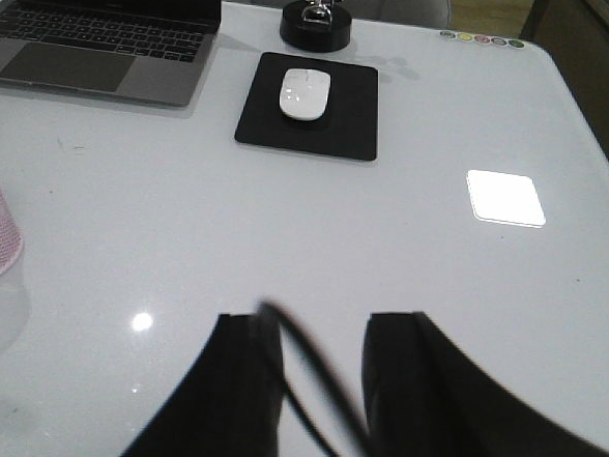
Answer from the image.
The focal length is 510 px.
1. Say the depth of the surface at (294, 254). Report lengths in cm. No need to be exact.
47
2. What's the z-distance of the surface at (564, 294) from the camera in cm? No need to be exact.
47
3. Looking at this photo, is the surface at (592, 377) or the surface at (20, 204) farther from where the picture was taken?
surface at (20, 204)
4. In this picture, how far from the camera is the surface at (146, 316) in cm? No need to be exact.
41
